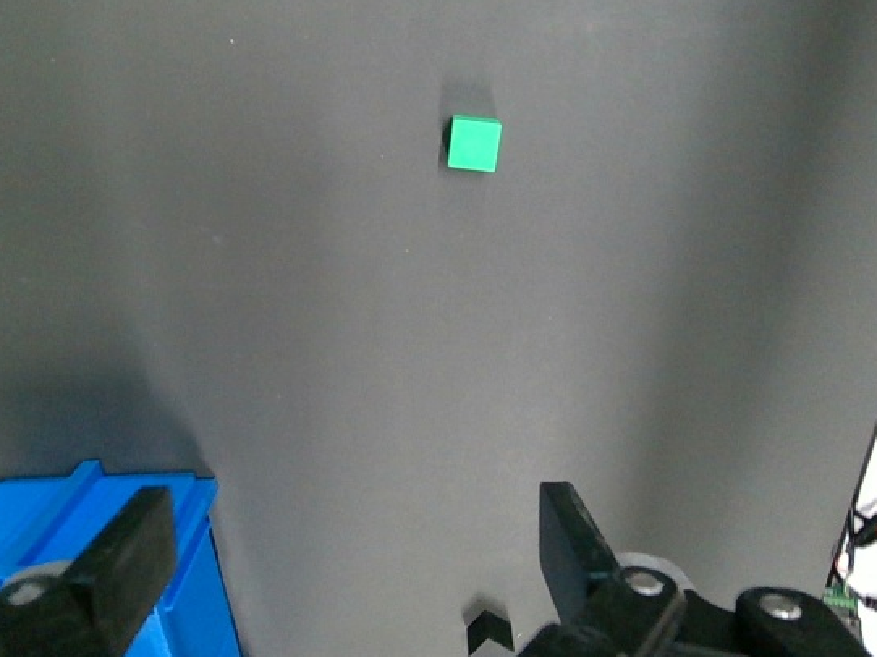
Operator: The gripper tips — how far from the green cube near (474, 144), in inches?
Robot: Approximately 13.6 in.
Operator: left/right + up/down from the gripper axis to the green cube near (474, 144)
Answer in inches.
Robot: Right by 2.6 in / up by 5.6 in.
